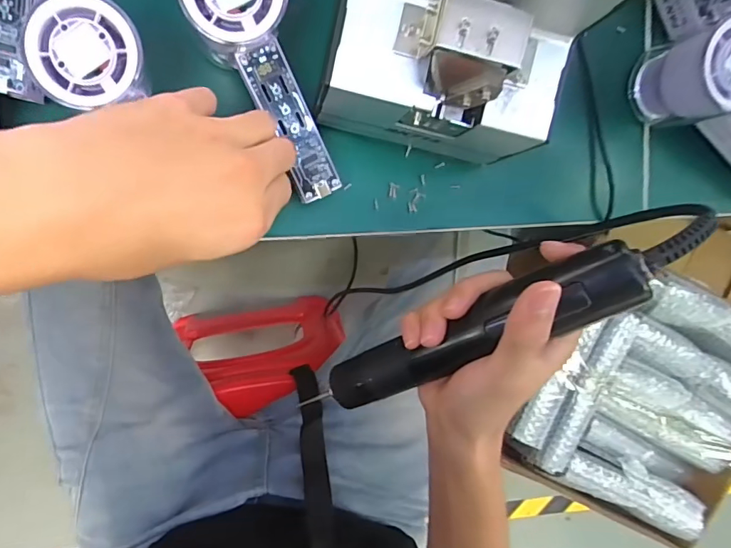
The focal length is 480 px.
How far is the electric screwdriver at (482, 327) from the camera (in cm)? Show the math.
Edge pixels: (327, 392), (645, 265)
Real size across the view: about 20.1 cm
Apparent size = sqrt((645 - 327)^2 + (392 - 265)^2) = 342 px
Distance = focal length * real size / apparent size = 480 * 20.1 / 342 = 28.2 cm
